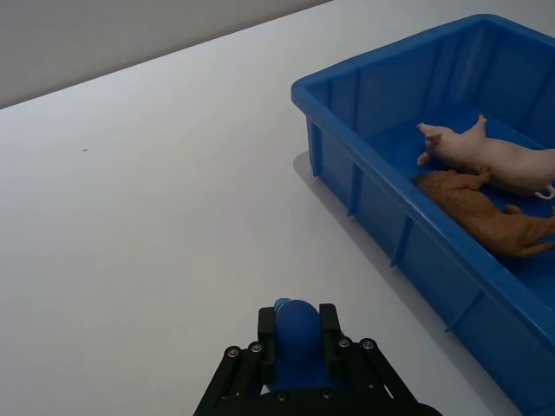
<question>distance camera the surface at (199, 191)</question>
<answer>The surface at (199, 191) sits 266 mm from the camera.</answer>
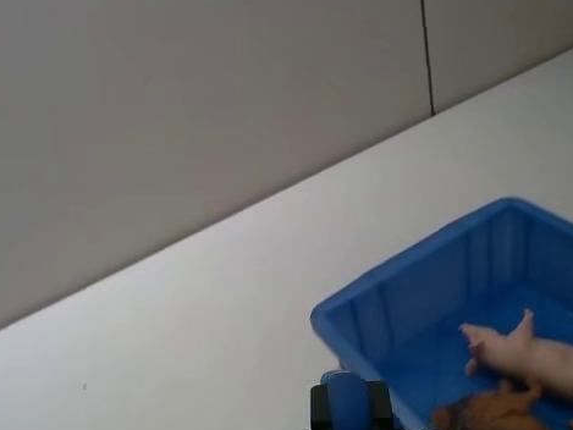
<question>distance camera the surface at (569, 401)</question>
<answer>The surface at (569, 401) sits 268 mm from the camera.</answer>
